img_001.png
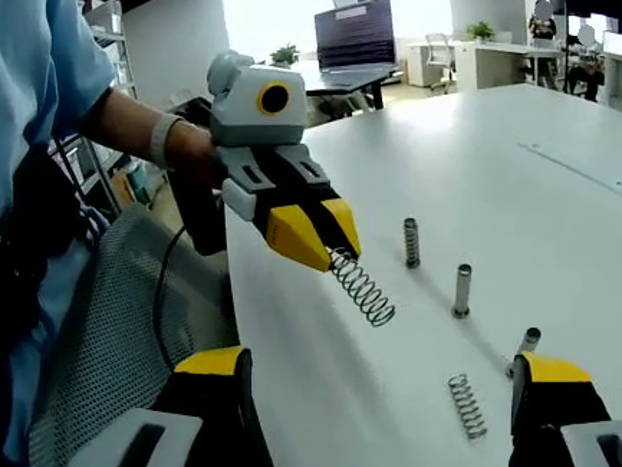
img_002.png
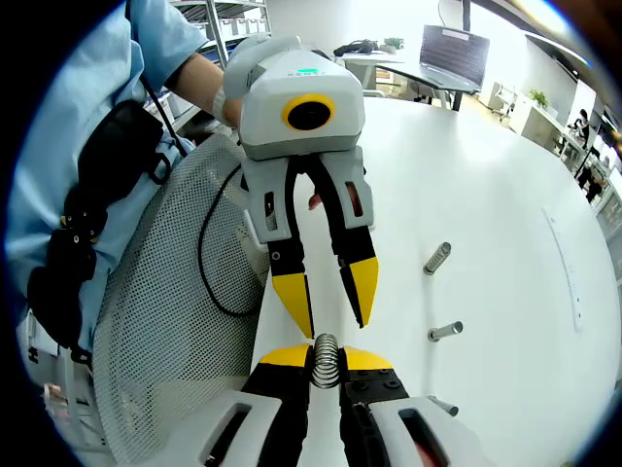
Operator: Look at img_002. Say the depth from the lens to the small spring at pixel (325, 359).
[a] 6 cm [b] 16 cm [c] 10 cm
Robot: [c] 10 cm
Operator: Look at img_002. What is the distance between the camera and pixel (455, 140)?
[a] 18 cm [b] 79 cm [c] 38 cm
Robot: [c] 38 cm
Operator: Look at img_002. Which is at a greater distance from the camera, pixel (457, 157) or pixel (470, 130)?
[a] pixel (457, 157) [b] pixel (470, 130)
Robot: [b] pixel (470, 130)
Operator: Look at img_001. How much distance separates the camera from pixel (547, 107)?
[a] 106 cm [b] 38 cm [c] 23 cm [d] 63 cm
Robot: [d] 63 cm
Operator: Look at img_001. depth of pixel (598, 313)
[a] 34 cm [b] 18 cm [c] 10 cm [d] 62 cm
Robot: [b] 18 cm
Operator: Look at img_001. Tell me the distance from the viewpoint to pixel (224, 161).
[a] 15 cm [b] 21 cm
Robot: [b] 21 cm
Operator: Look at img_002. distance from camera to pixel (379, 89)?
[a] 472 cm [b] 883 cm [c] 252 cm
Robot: [c] 252 cm
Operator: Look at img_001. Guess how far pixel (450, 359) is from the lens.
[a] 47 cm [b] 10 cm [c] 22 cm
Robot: [c] 22 cm
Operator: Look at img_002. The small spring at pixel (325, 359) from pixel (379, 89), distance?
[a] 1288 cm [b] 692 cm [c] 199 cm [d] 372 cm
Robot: [d] 372 cm
